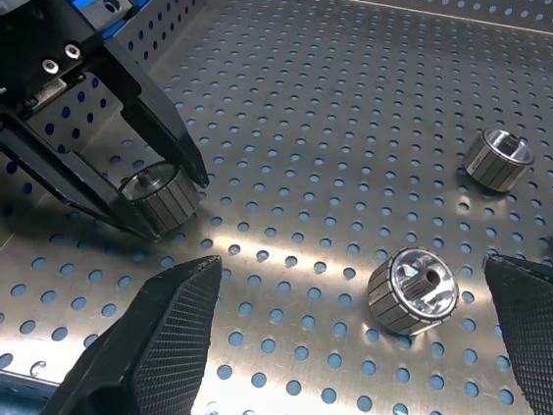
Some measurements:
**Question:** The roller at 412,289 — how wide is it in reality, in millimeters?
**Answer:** That'd be about 43 mm.

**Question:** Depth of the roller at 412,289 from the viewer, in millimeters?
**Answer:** The roller at 412,289 sits about 172 mm away.

